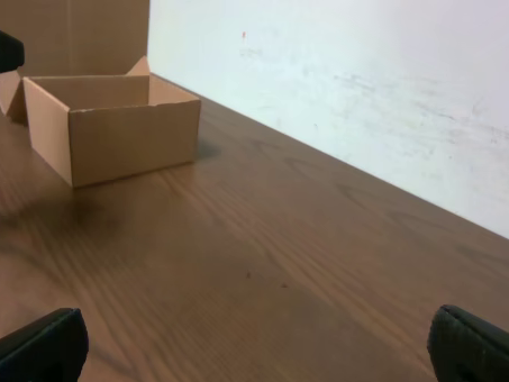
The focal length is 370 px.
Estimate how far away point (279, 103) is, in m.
0.759
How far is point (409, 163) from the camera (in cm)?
61.4
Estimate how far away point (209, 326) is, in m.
0.307
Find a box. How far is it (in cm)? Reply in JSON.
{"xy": [114, 123], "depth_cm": 44.0}
